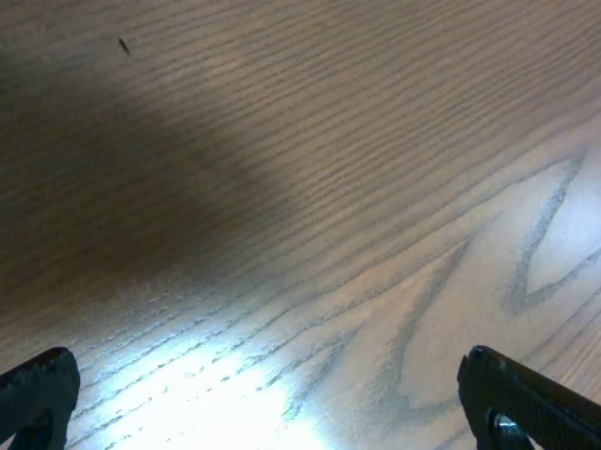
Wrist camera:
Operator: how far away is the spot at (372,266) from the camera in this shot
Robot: About 18.6 cm
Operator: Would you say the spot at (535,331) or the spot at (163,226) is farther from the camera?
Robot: The spot at (535,331)
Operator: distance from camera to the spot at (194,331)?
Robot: About 15.0 cm
